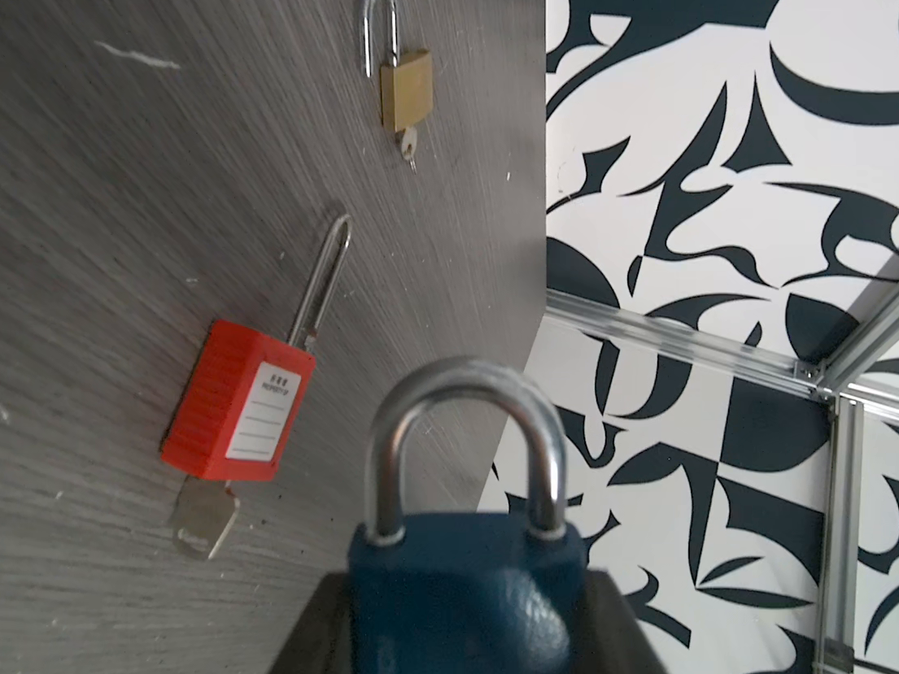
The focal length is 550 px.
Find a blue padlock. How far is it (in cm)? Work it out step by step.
Position in the image: (464, 585)
Edge pixels: (348, 562), (585, 566)
Size in pixels = √((585 − 348)² + (566 − 562)²) = 237 px
True size ≈ 3.6 cm
Distance = focal length × true size ÷ size in pixels = 550 × 3.6 ÷ 237 = 8.4 cm
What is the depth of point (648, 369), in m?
0.85
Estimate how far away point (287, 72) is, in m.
0.19
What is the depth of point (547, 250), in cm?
82.3
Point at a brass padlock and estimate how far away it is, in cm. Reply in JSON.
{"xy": [404, 74], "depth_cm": 24.6}
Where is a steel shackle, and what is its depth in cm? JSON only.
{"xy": [459, 375], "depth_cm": 8.6}
